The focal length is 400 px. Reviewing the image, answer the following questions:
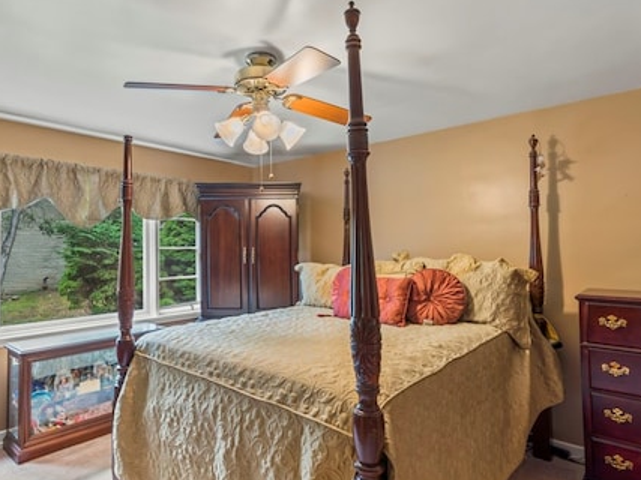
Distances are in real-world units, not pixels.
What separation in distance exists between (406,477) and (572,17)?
1936 mm

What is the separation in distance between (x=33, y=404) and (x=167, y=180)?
209cm

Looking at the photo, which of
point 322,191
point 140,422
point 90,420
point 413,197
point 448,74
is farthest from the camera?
point 322,191

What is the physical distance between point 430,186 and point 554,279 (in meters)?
1.11

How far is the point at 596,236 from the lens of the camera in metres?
2.78

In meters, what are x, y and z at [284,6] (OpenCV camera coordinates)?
(-0.15, -0.92, 1.61)

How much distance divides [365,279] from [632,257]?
7.52 feet

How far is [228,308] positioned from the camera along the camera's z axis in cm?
362

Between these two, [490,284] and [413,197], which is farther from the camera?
[413,197]

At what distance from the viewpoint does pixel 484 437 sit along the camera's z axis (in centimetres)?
186

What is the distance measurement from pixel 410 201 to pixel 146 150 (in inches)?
94.6

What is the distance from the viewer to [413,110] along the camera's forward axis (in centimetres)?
291

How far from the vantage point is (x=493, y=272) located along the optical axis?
8.15ft

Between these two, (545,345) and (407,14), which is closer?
(407,14)

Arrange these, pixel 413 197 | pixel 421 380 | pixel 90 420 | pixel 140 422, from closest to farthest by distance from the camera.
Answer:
1. pixel 421 380
2. pixel 140 422
3. pixel 90 420
4. pixel 413 197

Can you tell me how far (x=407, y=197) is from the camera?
11.6 ft

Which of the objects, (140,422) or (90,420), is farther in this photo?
(90,420)

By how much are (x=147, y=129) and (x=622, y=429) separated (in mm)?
3606

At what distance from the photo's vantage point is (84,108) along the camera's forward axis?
2.61m

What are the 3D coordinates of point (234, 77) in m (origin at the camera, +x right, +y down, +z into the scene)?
(-0.45, -0.83, 2.05)

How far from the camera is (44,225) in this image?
9.83 ft

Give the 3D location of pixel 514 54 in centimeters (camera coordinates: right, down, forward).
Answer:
(95, -92, 215)

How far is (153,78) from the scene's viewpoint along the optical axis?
219 centimetres
